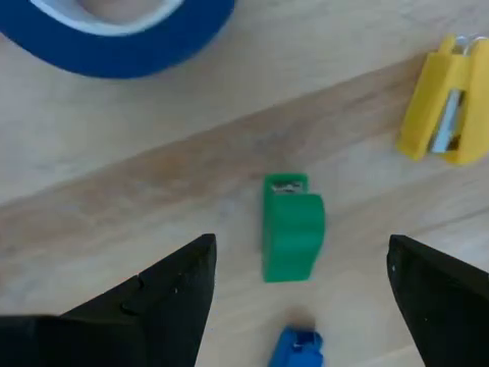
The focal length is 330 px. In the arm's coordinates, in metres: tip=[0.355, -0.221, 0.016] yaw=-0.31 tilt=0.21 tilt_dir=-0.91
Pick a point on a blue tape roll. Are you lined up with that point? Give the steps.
Blue tape roll: pixel (101, 35)
Where the gripper would land: (299, 244)
Error right in the picture ~ -0.048 m
Error up in the picture ~ 0.064 m
Picture right, in the arm's axes = (cos(yaw), sin(yaw)) = (cos(-0.31), sin(-0.31)) = (0.952, -0.305)
Picture up, in the arm's axes = (-sin(yaw), cos(yaw)) = (0.305, 0.952)
Move = error right * picture right + error up * picture up = -0.048 * (0.952, -0.305) + 0.064 * (0.305, 0.952) = (-0.026, 0.076) m
Goal = tip + move = (0.355, -0.221) + (-0.026, 0.076) = (0.329, -0.145) m
Distance to move = sqrt((-0.026)**2 + 0.076**2) = 0.080 m
Lined up (within 0.02 m)? 0.080 >= 0.02, so no
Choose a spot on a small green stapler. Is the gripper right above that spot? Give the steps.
Small green stapler: pixel (291, 226)
Where the gripper would land: (299, 244)
Error right in the picture ~ -0.003 m
Error up in the picture ~ 0.007 m
Picture right, in the arm's axes = (cos(yaw), sin(yaw)) = (cos(-0.31), sin(-0.31)) = (0.952, -0.305)
Picture up, in the arm's axes = (-sin(yaw), cos(yaw)) = (0.305, 0.952)
Move = error right * picture right + error up * picture up = -0.003 * (0.952, -0.305) + 0.007 * (0.305, 0.952) = (-0.001, 0.008) m
Goal = tip + move = (0.355, -0.221) + (-0.001, 0.008) = (0.354, -0.213) m
Distance to move = sqrt((-0.001)**2 + 0.008**2) = 0.008 m
Lined up (within 0.02 m)? 0.008 < 0.02, so yes
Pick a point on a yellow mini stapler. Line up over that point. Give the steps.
Yellow mini stapler: pixel (450, 99)
Where the gripper would land: (299, 244)
Error right in the picture ~ 0.053 m
Error up in the picture ~ 0.043 m
Picture right, in the arm's axes = (cos(yaw), sin(yaw)) = (cos(-0.31), sin(-0.31)) = (0.952, -0.305)
Picture up, in the arm's axes = (-sin(yaw), cos(yaw)) = (0.305, 0.952)
Move = error right * picture right + error up * picture up = 0.053 * (0.952, -0.305) + 0.043 * (0.305, 0.952) = (0.064, 0.025) m
Goal = tip + move = (0.355, -0.221) + (0.064, 0.025) = (0.419, -0.196) m
Distance to move = sqrt(0.064**2 + 0.025**2) = 0.069 m
Lined up already (within 0.02 m)? 0.069 >= 0.02, so no
